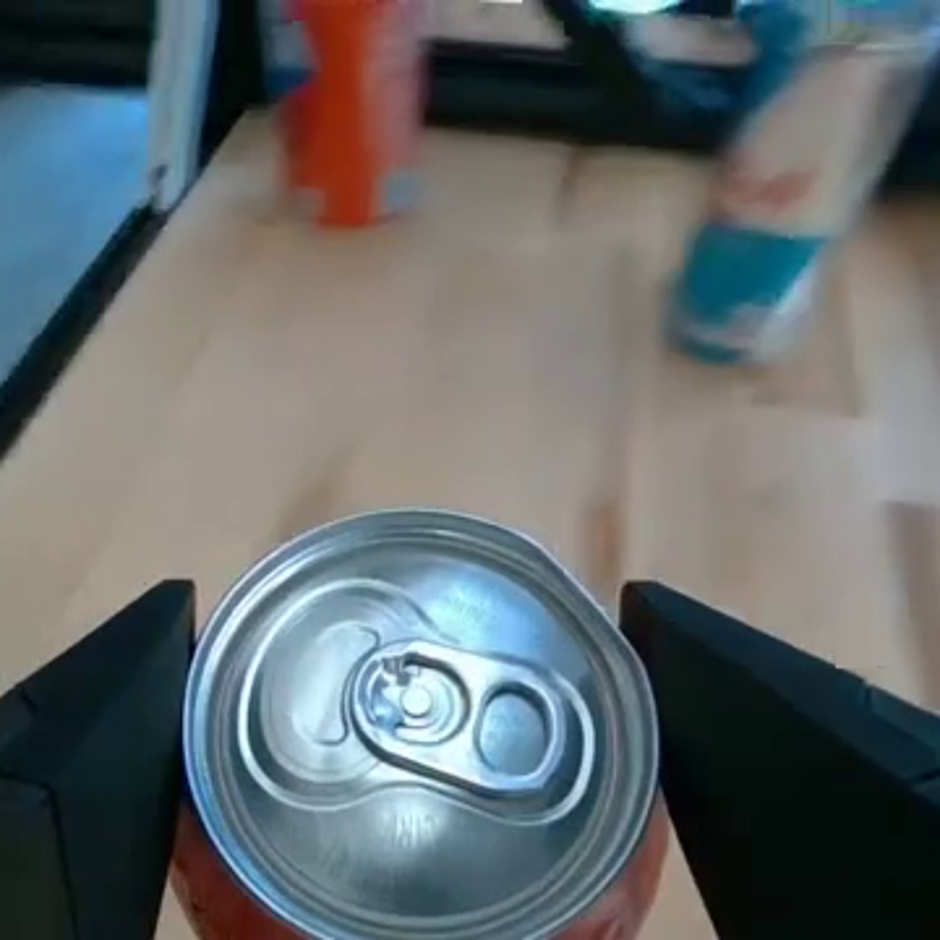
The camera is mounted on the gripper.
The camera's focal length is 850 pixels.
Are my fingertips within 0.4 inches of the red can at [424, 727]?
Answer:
nope
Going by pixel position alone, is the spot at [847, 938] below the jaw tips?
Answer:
yep
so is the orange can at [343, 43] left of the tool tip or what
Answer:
yep
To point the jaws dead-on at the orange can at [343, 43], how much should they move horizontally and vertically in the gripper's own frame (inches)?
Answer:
left: 0.5 inches / up: 3.8 inches
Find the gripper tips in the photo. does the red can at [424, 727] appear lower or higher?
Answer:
lower
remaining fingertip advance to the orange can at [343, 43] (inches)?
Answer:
10.9 inches
